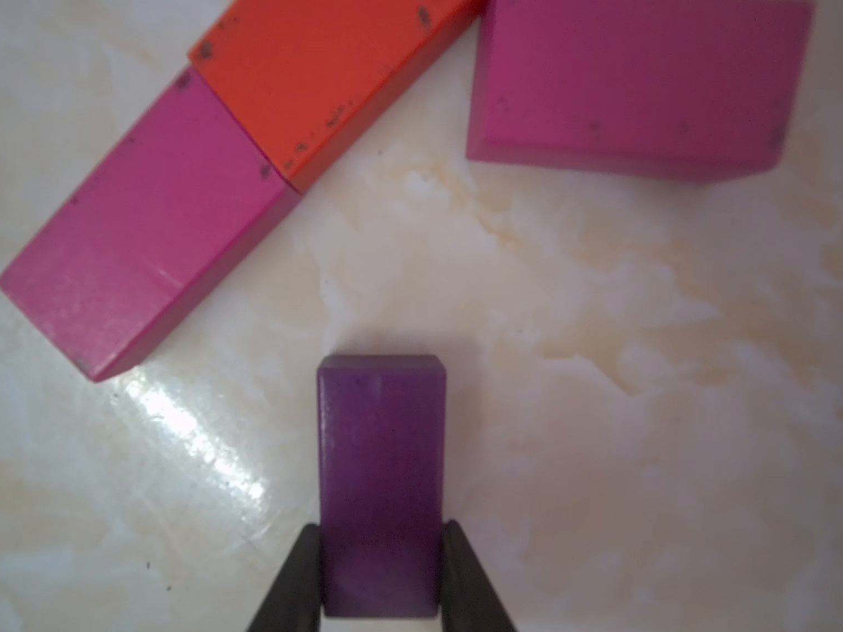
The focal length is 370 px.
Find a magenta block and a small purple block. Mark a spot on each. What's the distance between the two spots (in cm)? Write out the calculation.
Magenta block: pixel (183, 197), depth ~ 7.7 cm
Small purple block: pixel (383, 395), depth ~ 8.1 cm
Difference in the image plane ~ 5.7 cm
Depth difference = 8.1 - 7.7 = 0.4 cm
Straight-line distance = sqrt(difference in the image plane**2 + depth difference**2) = sqrt(5.7**2 + 0.4**2) = 5.7 cm
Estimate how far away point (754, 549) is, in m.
0.10
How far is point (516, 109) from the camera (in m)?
0.07
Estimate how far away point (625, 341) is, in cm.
9.4
